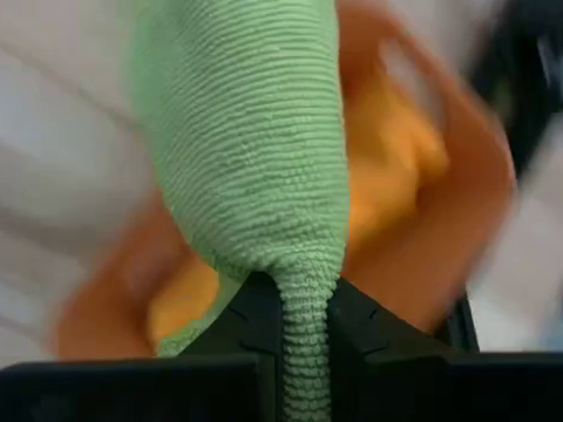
Tell me the distance from the camera to the rolled lime green towel near <242, 142>. It may not be in the frame, in which case answer "can't see it".
Around 8.4 cm.
